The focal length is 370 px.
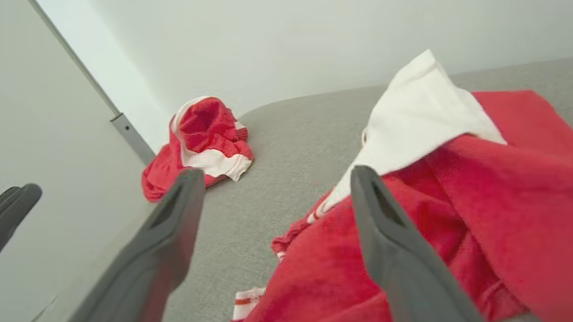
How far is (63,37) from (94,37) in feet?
0.275

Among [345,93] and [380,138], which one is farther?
[345,93]

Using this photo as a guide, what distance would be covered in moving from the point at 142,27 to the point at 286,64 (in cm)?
47.6

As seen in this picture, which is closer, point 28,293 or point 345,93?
point 345,93

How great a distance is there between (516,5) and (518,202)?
1.372 ft

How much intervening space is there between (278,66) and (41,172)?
0.718 meters

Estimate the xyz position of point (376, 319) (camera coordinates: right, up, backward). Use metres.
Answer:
(0.042, -0.074, -0.169)

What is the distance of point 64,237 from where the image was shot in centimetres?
103.3

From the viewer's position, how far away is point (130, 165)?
3.789ft

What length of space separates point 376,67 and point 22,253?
100.5cm

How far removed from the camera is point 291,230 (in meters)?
0.273

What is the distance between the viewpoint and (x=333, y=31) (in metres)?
0.661

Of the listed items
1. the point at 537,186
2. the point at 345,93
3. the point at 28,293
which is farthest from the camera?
the point at 28,293

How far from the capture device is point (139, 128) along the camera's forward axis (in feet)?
3.952

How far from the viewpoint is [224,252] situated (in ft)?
1.083

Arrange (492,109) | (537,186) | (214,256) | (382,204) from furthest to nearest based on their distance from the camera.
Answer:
1. (214,256)
2. (492,109)
3. (537,186)
4. (382,204)

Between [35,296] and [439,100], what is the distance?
1154 millimetres

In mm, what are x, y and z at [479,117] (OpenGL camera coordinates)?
(116, 26, -221)

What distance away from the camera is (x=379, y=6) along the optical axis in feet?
1.918

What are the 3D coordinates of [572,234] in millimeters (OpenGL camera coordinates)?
(116, -30, -146)

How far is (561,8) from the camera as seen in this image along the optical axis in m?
0.446

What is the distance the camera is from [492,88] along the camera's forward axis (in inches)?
13.24

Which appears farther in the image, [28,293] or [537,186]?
[28,293]
